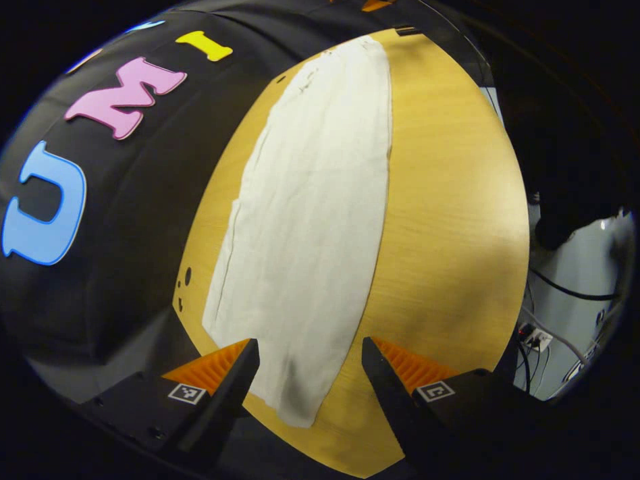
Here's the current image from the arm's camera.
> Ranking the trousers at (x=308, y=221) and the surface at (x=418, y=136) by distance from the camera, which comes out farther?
the trousers at (x=308, y=221)
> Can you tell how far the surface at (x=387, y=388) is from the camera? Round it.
approx. 8 cm
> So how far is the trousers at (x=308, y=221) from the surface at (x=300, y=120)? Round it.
approx. 25 cm
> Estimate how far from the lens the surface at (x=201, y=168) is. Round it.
approx. 64 cm
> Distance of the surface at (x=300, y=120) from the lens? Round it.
approx. 33 cm
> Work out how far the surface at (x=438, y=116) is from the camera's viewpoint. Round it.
approx. 16 cm
